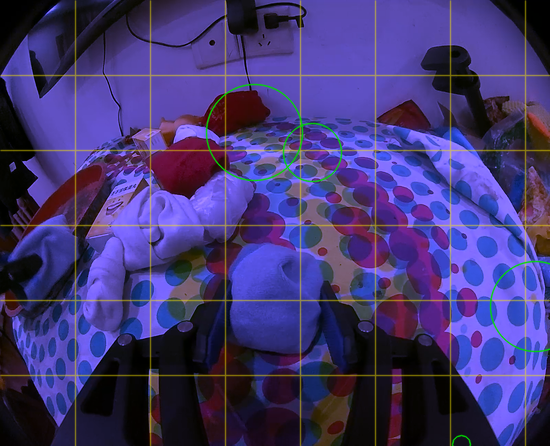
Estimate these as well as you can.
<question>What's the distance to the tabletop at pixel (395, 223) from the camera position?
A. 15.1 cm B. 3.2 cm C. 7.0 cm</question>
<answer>A.</answer>
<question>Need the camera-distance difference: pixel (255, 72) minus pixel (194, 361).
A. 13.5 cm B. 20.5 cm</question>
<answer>B.</answer>
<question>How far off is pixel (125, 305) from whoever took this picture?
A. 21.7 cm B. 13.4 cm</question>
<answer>B.</answer>
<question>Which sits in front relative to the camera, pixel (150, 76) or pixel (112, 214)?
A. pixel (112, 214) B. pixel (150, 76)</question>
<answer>A.</answer>
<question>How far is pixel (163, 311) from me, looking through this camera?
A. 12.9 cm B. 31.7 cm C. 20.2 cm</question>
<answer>A.</answer>
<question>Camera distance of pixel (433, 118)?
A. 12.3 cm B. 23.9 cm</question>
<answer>B.</answer>
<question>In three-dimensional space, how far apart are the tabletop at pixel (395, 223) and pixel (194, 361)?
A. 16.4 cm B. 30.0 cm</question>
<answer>A.</answer>
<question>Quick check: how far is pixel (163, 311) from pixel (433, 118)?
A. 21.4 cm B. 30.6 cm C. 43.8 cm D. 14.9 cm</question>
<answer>C.</answer>
